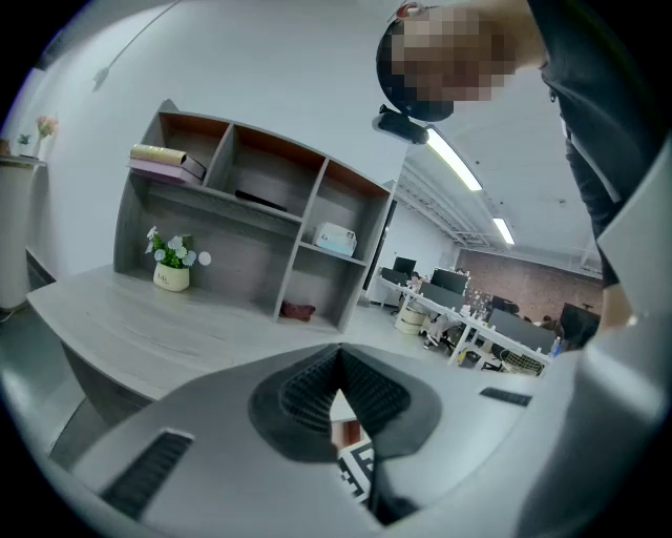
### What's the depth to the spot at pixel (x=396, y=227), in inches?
146.5 in

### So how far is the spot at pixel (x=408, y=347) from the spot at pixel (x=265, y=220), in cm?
250.8 cm

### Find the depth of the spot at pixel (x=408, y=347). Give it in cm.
213.0 cm

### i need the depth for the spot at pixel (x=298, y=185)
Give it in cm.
51.5 cm

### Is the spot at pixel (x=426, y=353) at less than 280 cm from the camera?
yes

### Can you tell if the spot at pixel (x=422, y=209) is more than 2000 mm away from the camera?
yes

